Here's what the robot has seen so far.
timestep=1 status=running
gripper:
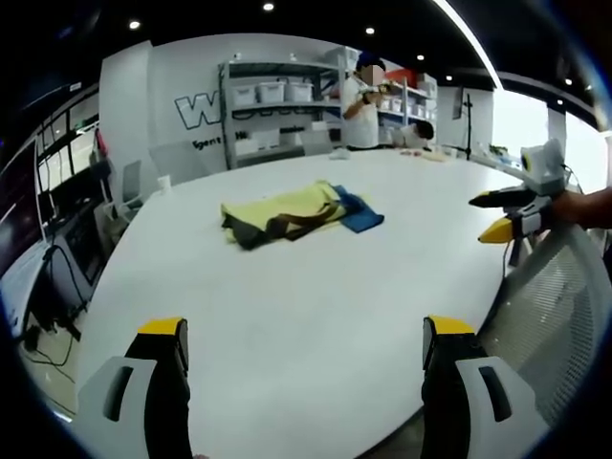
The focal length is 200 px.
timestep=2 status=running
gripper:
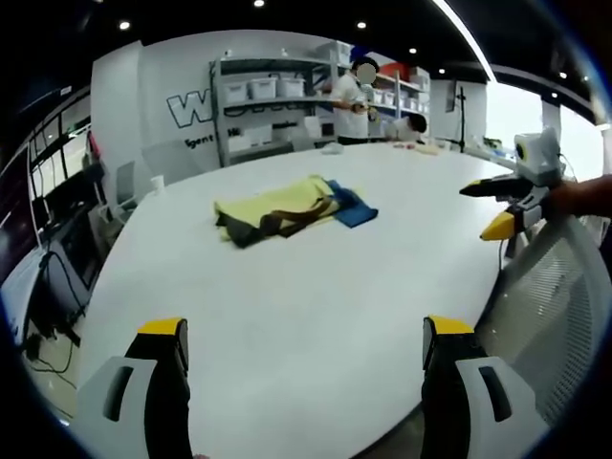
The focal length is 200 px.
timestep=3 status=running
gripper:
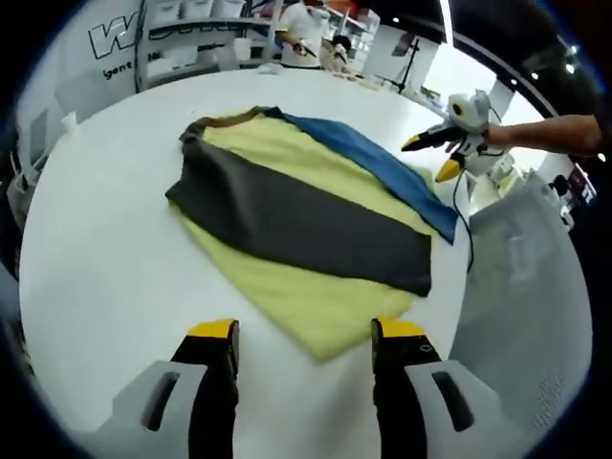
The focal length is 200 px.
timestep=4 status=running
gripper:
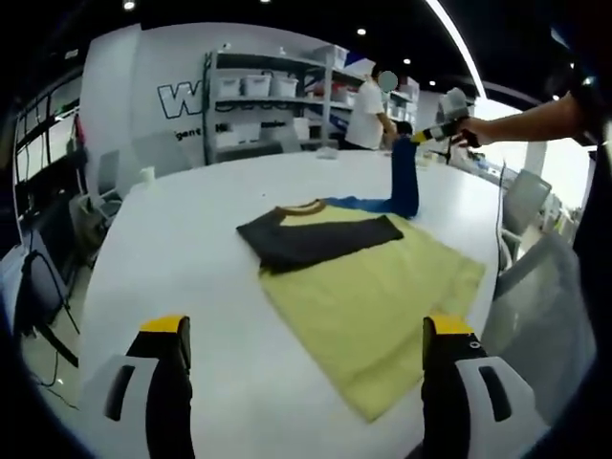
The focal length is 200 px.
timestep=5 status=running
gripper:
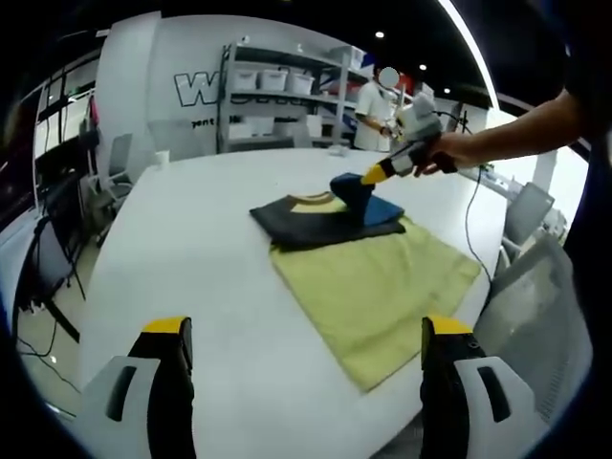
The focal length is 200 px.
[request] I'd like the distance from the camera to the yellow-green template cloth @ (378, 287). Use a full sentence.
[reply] From the lens, the yellow-green template cloth @ (378, 287) is about 269mm away.
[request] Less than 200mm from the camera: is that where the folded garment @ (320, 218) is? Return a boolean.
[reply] False
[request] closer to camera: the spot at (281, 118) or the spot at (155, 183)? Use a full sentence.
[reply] For the spot at (281, 118) versus the spot at (155, 183), closer to the camera is the spot at (155, 183).
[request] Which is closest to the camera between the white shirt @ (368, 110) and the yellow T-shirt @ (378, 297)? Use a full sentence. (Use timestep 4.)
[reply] The white shirt @ (368, 110) and the yellow T-shirt @ (378, 297) differ in depth, and the closer of them is the yellow T-shirt.
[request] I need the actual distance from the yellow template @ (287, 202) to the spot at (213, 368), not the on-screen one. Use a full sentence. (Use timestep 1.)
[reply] The Euclidean distance from the yellow template @ (287, 202) to the spot at (213, 368) measures 390mm.
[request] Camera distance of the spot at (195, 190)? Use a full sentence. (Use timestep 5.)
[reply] Looking through the camera, the spot at (195, 190) is about 511mm away.
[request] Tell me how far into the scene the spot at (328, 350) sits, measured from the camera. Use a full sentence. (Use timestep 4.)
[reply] The distance between the lens and the spot at (328, 350) is 189mm.
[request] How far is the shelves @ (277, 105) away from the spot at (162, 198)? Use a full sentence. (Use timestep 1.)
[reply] Going straight from the shelves @ (277, 105) to the spot at (162, 198) covers 1744mm.
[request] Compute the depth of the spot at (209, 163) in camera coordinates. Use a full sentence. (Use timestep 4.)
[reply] The z-distance from the camera to the spot at (209, 163) is 2300mm.
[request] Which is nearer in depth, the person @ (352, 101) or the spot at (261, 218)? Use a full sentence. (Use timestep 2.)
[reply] When the person @ (352, 101) and the spot at (261, 218) are compared by distance to the camera, the closer is the spot at (261, 218).
